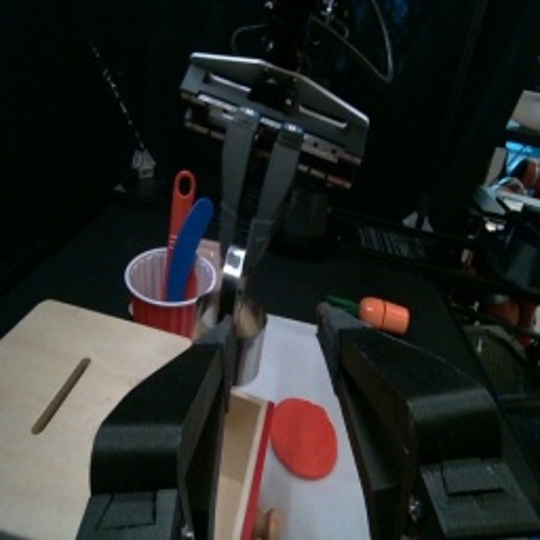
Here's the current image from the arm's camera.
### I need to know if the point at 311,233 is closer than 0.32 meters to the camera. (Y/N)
N

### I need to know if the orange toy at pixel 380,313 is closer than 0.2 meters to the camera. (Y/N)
N

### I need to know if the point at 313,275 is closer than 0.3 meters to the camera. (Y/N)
N

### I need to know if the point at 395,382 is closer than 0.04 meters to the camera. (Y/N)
N

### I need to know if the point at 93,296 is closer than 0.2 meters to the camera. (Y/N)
N

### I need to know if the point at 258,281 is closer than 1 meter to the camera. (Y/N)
Y

